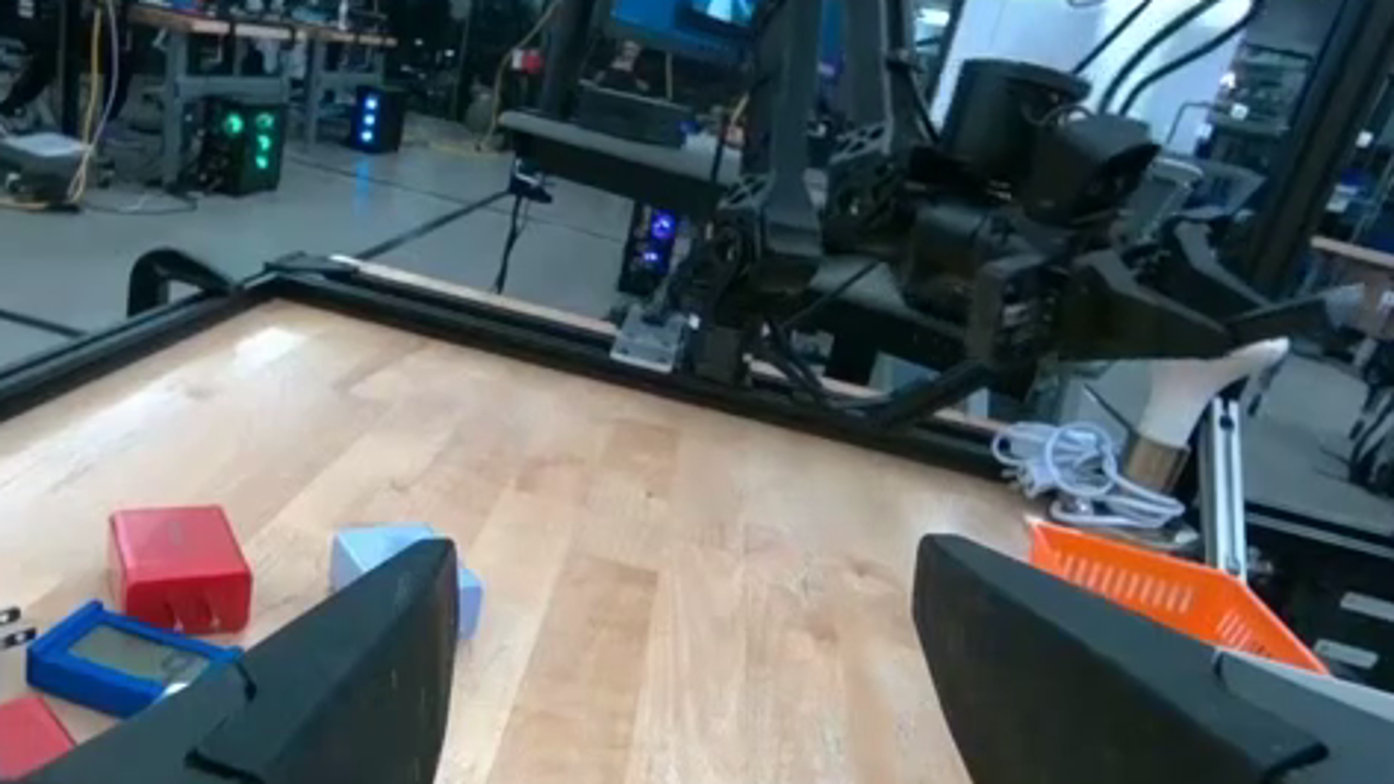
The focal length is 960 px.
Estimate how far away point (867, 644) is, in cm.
47.3
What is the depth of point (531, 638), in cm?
41.8
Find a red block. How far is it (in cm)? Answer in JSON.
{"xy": [178, 564], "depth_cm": 36.6}
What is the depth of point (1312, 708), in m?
0.065
